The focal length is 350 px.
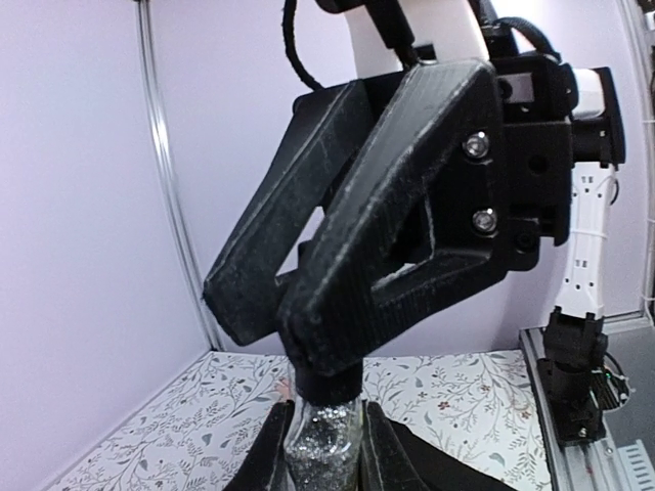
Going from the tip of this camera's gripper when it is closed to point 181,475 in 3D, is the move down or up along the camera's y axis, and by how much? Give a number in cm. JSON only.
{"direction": "down", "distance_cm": 29.5}

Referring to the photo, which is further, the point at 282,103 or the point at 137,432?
the point at 282,103

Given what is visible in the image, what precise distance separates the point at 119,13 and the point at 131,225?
1.729 ft

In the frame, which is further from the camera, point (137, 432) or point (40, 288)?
point (137, 432)

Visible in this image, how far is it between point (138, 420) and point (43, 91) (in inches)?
25.82

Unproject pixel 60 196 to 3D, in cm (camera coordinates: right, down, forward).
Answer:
(-48.6, -8.1, 51.6)

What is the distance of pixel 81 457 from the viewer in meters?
0.45

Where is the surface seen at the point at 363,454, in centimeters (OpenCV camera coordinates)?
(1.0, 5.1, 7.2)

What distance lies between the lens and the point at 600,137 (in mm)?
318

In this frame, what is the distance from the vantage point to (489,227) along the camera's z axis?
88 millimetres

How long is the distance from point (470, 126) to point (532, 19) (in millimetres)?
620

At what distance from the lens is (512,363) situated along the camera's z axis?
520mm

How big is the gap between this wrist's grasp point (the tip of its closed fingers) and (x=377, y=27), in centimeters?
12.2

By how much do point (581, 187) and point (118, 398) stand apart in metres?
0.86

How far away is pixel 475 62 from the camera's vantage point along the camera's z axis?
0.07 meters

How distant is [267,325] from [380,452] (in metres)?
0.04

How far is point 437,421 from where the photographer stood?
1.454 ft

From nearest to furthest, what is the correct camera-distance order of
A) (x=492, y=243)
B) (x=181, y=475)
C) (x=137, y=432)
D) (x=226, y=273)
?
(x=226, y=273) → (x=492, y=243) → (x=181, y=475) → (x=137, y=432)

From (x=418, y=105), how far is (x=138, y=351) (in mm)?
755

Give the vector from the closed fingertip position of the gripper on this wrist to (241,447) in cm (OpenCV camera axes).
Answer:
(-12.8, 26.6, 36.9)

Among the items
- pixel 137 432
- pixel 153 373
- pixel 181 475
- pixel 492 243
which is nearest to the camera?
pixel 492 243

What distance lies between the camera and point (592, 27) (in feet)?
1.36

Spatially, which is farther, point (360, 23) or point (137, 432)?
point (137, 432)

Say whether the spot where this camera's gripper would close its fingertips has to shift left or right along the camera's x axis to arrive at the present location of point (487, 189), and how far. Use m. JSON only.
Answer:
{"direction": "right", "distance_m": 0.043}

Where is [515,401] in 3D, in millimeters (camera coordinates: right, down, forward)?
(286, 240, 431)

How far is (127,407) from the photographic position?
1.912 feet

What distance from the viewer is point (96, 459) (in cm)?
43.1
